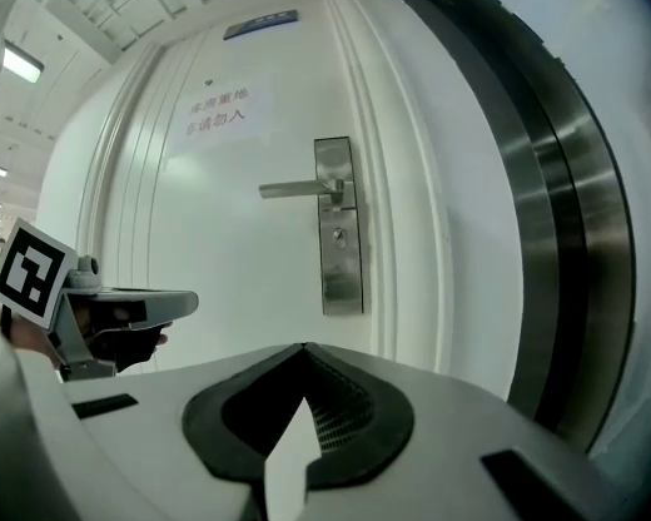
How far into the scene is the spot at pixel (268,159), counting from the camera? 34.8 centimetres.
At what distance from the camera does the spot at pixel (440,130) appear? 27.5 centimetres.
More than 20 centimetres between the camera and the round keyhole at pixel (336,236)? Yes.
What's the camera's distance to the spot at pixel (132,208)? 35.7 centimetres.
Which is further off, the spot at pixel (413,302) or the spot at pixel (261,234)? The spot at pixel (261,234).
